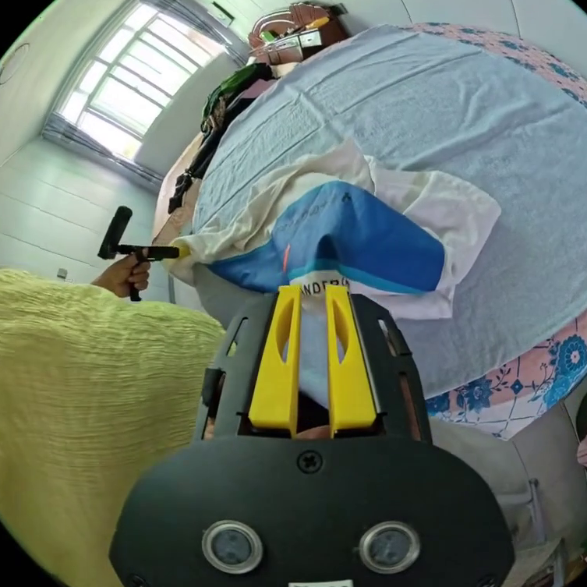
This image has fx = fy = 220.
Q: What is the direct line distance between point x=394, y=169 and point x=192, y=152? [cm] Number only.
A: 300.7
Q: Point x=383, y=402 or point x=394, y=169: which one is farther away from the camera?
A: point x=394, y=169
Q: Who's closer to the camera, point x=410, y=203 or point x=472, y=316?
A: point x=472, y=316
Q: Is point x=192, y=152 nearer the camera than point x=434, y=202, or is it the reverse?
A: point x=434, y=202
